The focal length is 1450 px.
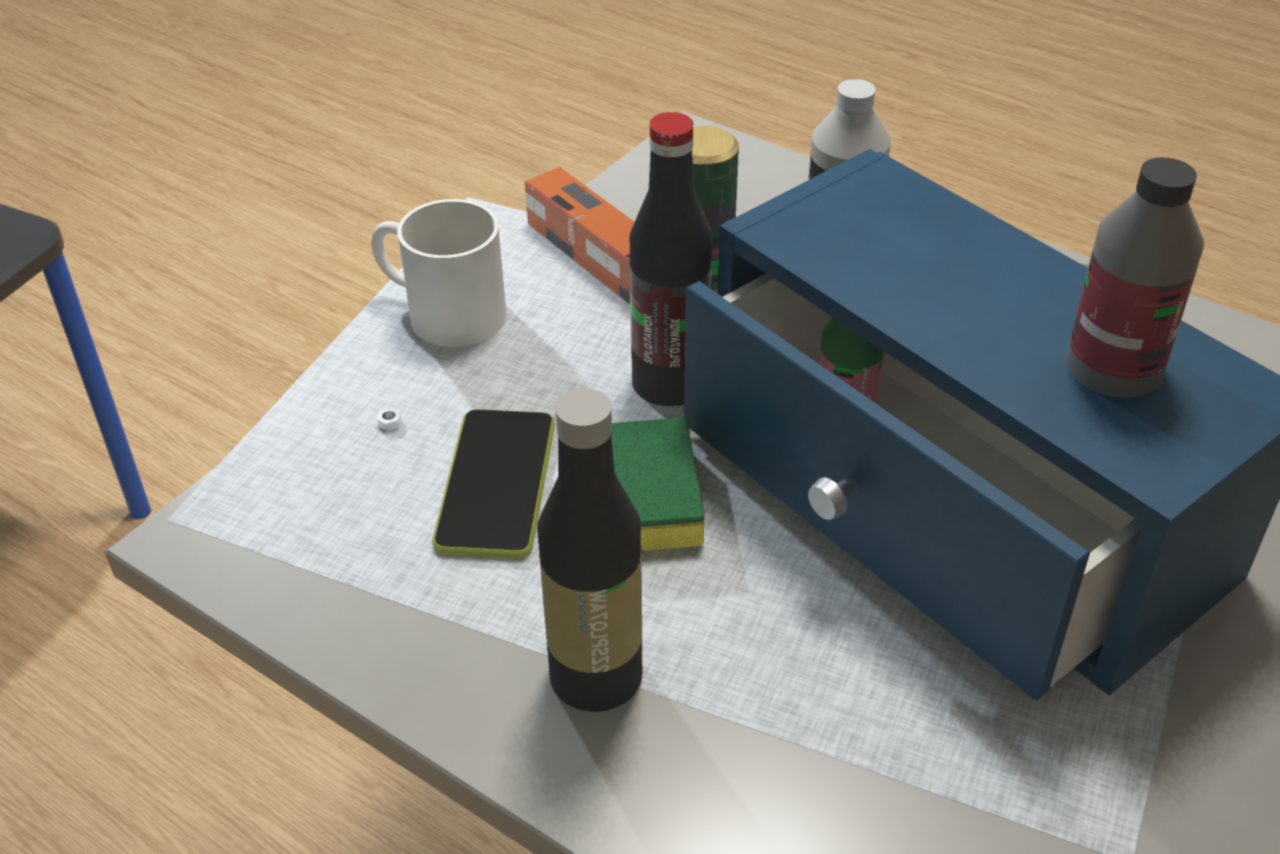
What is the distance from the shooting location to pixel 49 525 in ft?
6.397

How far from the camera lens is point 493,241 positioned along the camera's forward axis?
3.705ft

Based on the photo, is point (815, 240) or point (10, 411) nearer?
point (815, 240)

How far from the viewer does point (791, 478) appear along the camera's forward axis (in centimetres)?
99.5

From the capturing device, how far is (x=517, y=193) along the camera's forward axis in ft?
8.266

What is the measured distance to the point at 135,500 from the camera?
1.933 m

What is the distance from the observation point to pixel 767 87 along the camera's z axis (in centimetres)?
277.5

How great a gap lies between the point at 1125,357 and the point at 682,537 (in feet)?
1.039

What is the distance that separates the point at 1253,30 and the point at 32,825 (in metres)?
2.629

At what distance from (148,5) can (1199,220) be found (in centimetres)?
213.2

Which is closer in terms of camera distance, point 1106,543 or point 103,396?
point 1106,543

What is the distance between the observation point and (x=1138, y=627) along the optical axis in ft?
2.870

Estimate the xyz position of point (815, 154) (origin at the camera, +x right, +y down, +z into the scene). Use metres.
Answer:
(0.145, -0.225, 1.195)

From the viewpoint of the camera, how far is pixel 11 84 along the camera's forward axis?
2.809m

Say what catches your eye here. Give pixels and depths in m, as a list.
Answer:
- sponge (660, 481): 1.013 m

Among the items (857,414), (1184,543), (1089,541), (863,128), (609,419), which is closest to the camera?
(609,419)

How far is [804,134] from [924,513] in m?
1.857

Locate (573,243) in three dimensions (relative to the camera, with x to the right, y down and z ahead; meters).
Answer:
(-0.057, -0.157, 1.241)
